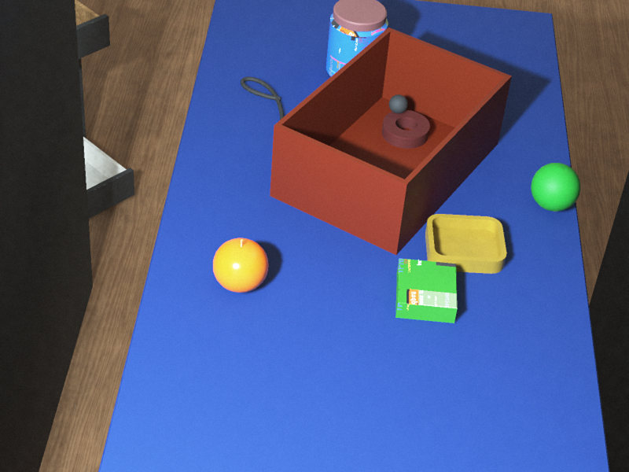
From the tray located at (x=466, y=242) to the jar located at (x=353, y=30) it is 0.4 metres.
Point (x=480, y=263) sits 1.7 metres from the camera.
The distance between the lens and the tray located at (x=466, y=242) is 1.7 metres.
Comparing how far the box located at (x=426, y=290) and the jar located at (x=353, y=30) are from the camera, the farther is the jar.
Measured point to point, point (x=417, y=171) and point (x=623, y=64) are 2.0 metres apart.
